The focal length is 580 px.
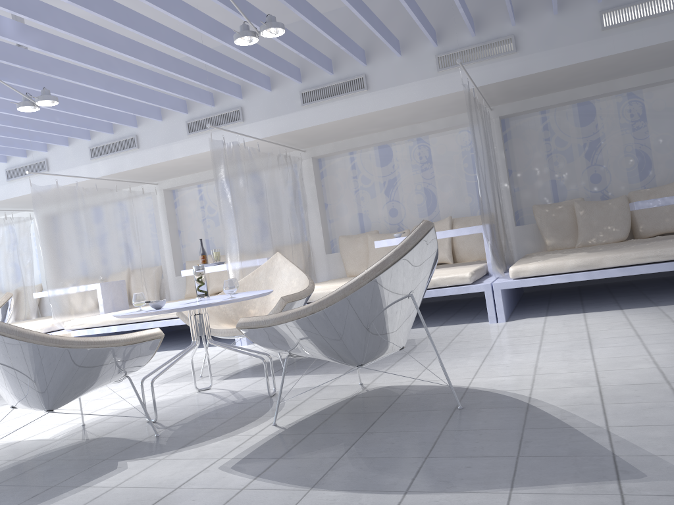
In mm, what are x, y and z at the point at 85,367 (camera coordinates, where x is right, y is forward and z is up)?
(-995, 2306, -456)

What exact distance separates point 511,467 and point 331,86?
4.74m

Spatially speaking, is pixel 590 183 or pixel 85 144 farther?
pixel 85 144

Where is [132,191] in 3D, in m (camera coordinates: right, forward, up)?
(-2.59, 7.39, 0.77)

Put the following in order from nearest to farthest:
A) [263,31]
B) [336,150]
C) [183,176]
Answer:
[263,31] → [336,150] → [183,176]

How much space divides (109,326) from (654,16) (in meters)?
5.60

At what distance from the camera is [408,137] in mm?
6663

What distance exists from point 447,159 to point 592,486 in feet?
17.9

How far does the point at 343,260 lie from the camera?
22.3 feet

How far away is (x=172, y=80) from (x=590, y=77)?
13.2ft

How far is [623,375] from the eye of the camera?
2.43m

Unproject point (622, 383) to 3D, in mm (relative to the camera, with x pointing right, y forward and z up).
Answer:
(1135, 2316, -521)

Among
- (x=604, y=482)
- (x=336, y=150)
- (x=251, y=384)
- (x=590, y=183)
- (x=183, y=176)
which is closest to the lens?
(x=604, y=482)

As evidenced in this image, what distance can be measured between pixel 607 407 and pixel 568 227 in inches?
164

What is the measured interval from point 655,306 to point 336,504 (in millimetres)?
3343

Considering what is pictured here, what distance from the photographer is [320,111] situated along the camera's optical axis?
5.87m

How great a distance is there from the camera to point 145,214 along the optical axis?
756cm

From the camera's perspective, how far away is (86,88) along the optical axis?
219 inches

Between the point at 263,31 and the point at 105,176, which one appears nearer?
the point at 263,31

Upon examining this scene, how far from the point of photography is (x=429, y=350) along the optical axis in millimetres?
3642

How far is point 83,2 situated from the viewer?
369 cm

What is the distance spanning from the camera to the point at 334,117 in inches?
229

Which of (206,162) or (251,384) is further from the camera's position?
(206,162)
